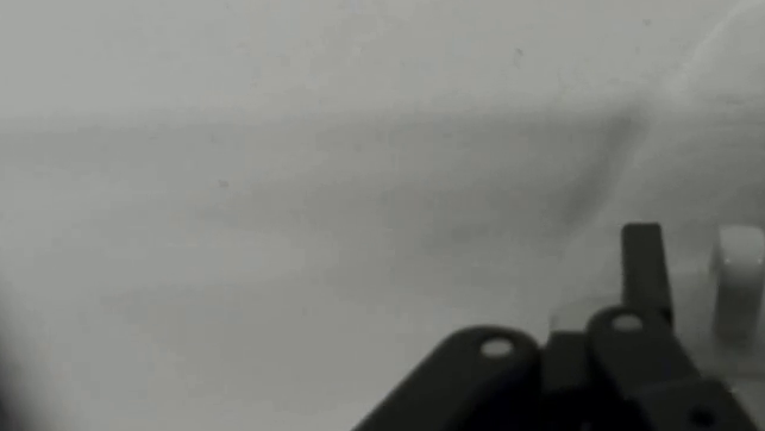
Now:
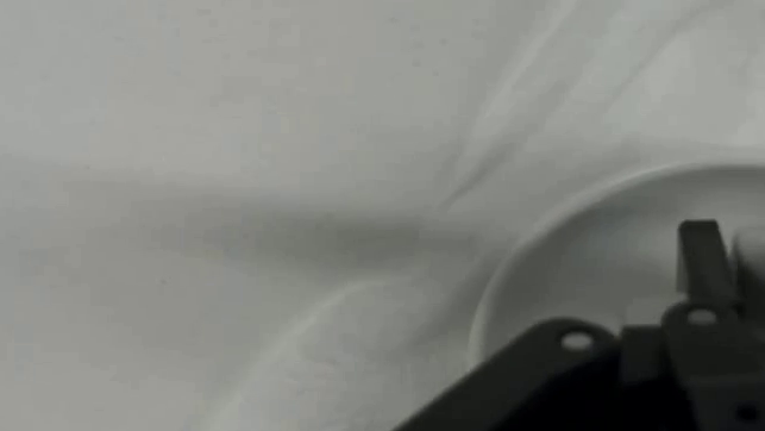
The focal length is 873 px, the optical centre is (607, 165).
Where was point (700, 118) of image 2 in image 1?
out of view
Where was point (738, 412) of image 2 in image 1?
on the gripper
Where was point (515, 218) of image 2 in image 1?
out of view
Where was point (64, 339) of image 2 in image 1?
[419, 155]
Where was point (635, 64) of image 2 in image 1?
out of view
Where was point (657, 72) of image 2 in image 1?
out of view
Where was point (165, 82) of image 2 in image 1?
out of view
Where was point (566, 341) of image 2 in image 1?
on the gripper
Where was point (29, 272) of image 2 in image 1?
[375, 76]
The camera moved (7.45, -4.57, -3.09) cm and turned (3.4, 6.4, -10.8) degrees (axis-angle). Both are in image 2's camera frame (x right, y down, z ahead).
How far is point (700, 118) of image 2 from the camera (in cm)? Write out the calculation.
In image 1: out of view, so can't triangulate
Depth by eye ≈ 18.9 cm
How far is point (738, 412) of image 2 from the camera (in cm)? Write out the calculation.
In image 1: it moves with the camera, so can't triangulate
Depth by eye ≈ 9.8 cm
